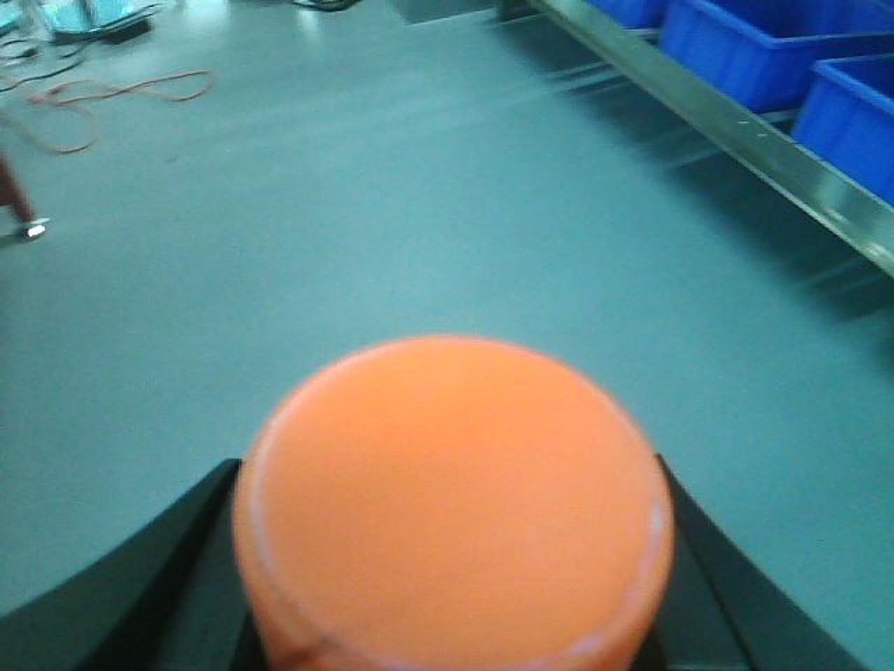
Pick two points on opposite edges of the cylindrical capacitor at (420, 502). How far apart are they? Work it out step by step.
Real size: about 5.3 cm
Edge pixels: (233, 502), (671, 502)
Size in pixels = 671 - 233 = 438 px
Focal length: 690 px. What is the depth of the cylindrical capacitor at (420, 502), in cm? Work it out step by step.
Distance = focal length * real size / size in pixels = 690 * 5.3 / 438 = 8.3 cm
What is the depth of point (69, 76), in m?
2.63
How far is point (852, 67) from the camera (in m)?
1.28
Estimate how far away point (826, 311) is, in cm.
149.7
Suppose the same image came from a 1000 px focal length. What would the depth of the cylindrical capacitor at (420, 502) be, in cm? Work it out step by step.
Distance = focal length * real size / size in pixels = 1000 * 5.3 / 438 = 12.1 cm
